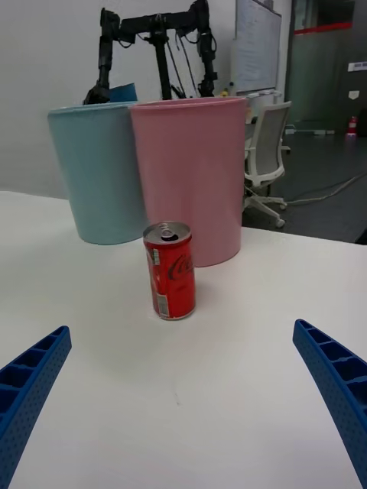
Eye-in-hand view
[request] Estimate depth: the can seen at (170, 280). Tell me briefly.
[reply] Roughly 0.319 metres from the viewpoint.
[request] how wide the can seen at (170, 280) is? Tell me briefly.
[reply] About 0.048 metres, judging by the image.
[request] The can seen at (170, 280) length? Tell me briefly.
[reply] I'd put the can seen at (170, 280) at 0.113 metres.
